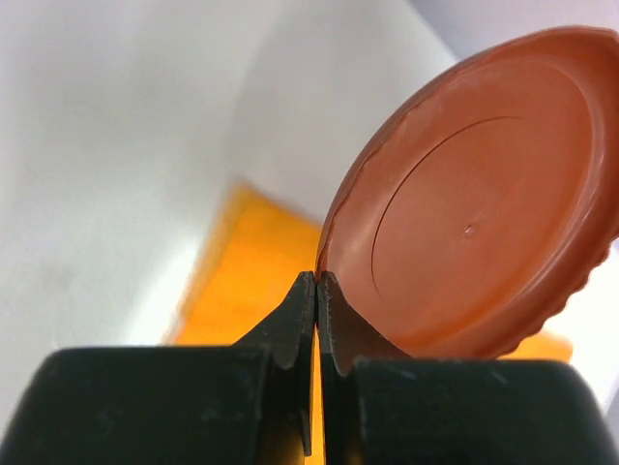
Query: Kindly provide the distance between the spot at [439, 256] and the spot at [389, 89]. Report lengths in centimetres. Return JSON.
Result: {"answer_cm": 14.4}
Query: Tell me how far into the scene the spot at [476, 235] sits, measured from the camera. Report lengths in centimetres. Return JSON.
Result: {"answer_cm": 16.9}
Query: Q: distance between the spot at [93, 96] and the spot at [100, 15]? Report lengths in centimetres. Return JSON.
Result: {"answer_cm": 3.6}
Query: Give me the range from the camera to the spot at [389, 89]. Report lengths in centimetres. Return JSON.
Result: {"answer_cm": 26.2}
